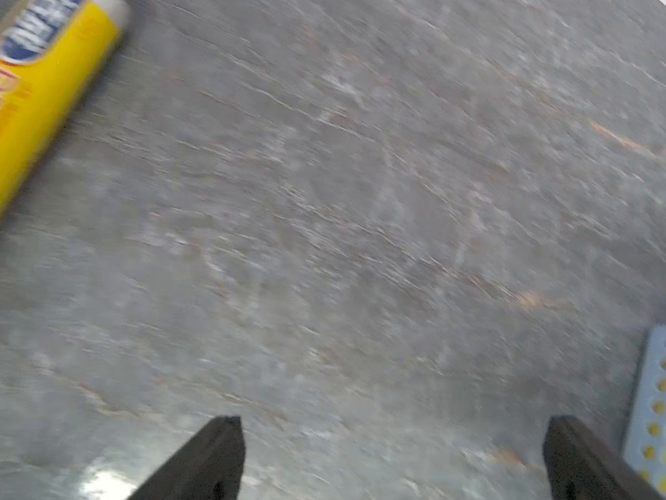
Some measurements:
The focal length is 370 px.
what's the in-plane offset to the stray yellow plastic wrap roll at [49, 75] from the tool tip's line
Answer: 184 mm to the left, 67 mm up
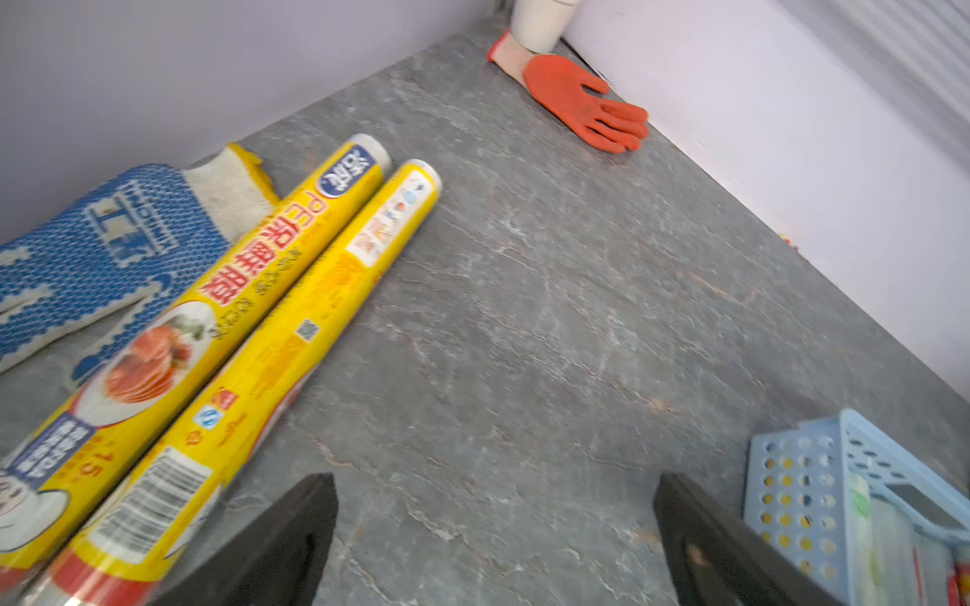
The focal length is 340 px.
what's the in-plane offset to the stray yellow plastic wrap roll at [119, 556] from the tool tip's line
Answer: 164 mm to the left, 76 mm down
